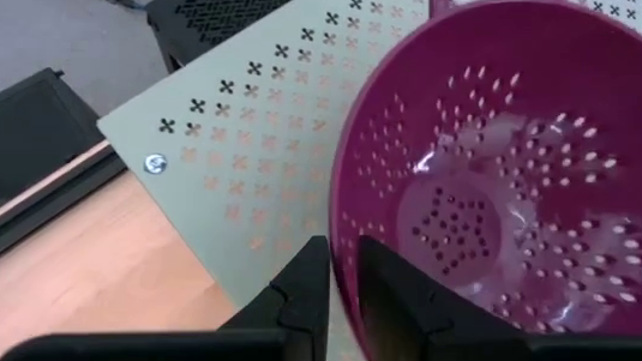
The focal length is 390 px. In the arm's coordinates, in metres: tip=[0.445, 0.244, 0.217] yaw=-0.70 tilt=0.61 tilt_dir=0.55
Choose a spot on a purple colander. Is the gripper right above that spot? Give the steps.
Purple colander: pixel (510, 164)
Where the gripper would land: (298, 255)
Offset right in the image ≈ 0.083 m
Offset up in the image ≈ 0.036 m
Image right, in the arm's axes = (cos(yaw), sin(yaw)) = (cos(-0.70), sin(-0.70)) = (0.765, -0.644)
Image up, in the arm's axes = (-sin(yaw), cos(yaw)) = (0.644, 0.765)
Move = offset right × image right + offset up × image up = 0.083 × (0.765, -0.644) + 0.036 × (0.644, 0.765) = (0.087, -0.026) m
Goal = tip + move = (0.445, 0.244) + (0.087, -0.026) = (0.532, 0.218) m
Distance to move = √(0.087² + (-0.026)²) = 0.091 m
Lined up (within 0.02 m)? 0.091 ≥ 0.02, so no
